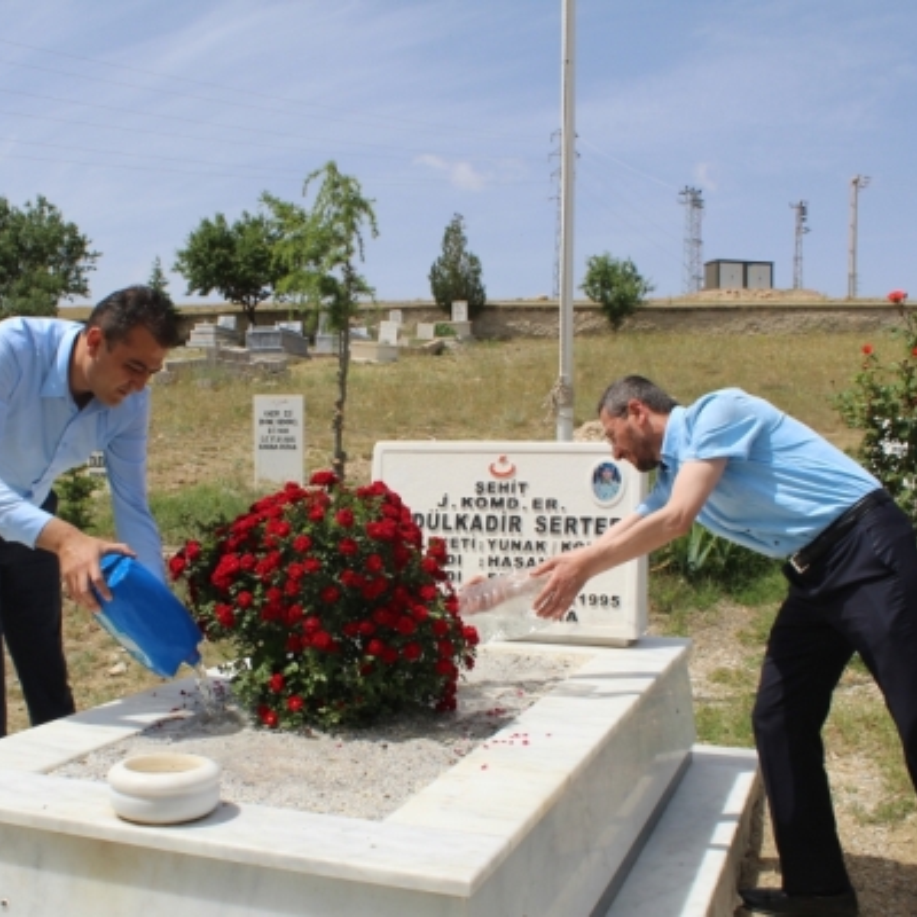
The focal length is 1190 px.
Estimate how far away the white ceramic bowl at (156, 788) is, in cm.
209.2
